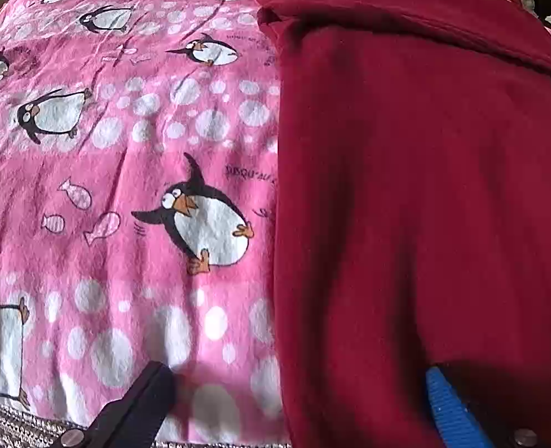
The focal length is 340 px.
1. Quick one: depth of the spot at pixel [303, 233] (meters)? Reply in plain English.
From where the picture was taken, the spot at pixel [303, 233] is about 0.130 m away.
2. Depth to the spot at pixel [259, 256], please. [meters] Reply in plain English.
Relative to the camera, the spot at pixel [259, 256] sits at a depth of 0.132 m.
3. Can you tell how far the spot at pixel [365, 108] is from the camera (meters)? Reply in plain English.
From the viewpoint of this photo, the spot at pixel [365, 108] is 0.178 m away.
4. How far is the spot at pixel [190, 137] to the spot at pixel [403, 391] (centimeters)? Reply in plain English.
The real-world distance between the spot at pixel [190, 137] and the spot at pixel [403, 391] is approximately 15.1 cm.
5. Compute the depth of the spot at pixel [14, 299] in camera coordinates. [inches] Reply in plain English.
The depth of the spot at pixel [14, 299] is 4.4 in.
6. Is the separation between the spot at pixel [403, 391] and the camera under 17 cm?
yes
